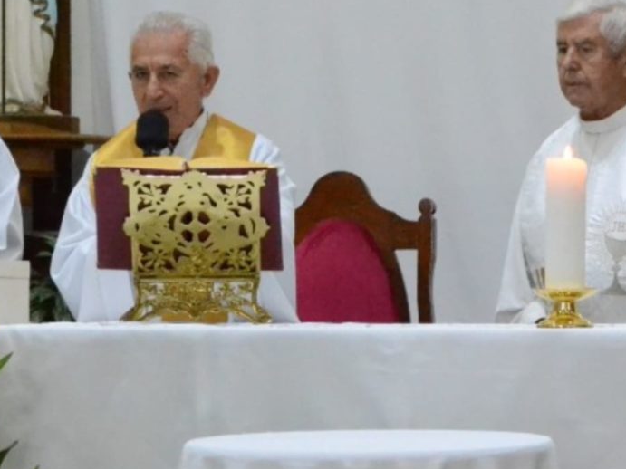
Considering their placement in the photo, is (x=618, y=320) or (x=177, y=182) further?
(x=618, y=320)

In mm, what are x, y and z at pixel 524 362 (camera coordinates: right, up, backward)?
(312, -189, -5554)

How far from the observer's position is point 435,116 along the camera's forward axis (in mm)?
11986

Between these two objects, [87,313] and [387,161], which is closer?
[87,313]

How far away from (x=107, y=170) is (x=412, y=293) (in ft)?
19.3

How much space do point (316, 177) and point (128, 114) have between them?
66 cm

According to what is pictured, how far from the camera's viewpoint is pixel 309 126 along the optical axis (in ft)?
40.0

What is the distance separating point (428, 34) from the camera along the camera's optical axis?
39.5ft

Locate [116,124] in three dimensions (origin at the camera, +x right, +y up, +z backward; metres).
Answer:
(-0.64, 0.36, -12.27)

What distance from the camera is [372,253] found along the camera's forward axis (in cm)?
931

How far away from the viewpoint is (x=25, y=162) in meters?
11.6

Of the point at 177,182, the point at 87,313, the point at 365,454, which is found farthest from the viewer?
the point at 87,313

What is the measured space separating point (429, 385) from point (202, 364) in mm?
359

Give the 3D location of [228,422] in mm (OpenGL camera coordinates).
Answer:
(-128, -286, -5729)

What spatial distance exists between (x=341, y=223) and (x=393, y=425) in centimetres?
367

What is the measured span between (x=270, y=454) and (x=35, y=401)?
0.97 meters

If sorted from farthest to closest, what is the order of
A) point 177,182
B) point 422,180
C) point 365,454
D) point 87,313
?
point 422,180
point 87,313
point 177,182
point 365,454

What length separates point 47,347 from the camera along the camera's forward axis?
19.1 feet

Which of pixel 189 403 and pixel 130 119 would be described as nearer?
pixel 189 403

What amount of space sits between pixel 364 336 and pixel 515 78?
6.24 metres

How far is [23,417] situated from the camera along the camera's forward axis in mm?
5859

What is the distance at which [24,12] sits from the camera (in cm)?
1193

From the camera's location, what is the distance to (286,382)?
5.71 metres
